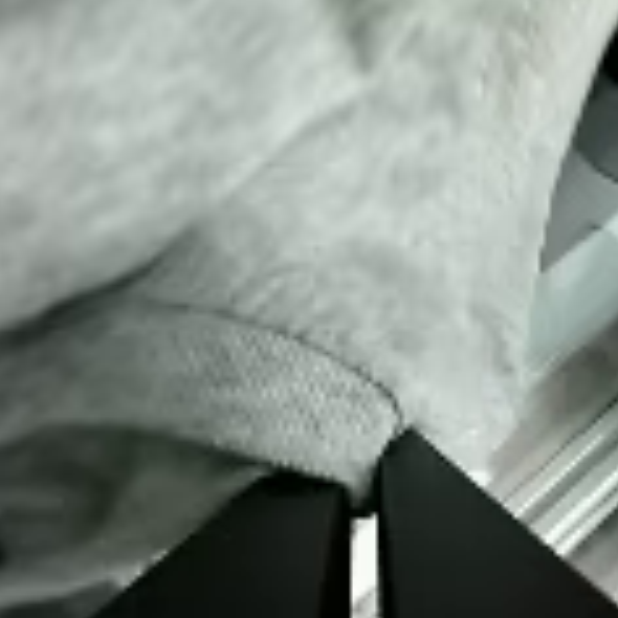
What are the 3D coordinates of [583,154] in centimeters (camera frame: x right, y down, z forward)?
(7.8, -4.4, 35.2)

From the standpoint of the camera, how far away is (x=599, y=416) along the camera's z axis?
42.4 centimetres

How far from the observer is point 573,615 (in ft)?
0.38

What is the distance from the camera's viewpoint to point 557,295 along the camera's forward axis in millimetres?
357

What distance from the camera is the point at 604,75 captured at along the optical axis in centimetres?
35.1

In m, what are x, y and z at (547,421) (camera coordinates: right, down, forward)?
(0.076, 0.036, 0.400)

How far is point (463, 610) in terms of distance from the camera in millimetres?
120

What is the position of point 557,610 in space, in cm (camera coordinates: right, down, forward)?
(2.3, 2.8, 11.8)

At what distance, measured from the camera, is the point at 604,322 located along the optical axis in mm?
385

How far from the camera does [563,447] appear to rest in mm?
415

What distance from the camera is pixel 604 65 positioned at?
349 mm

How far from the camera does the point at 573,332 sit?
37.4 centimetres
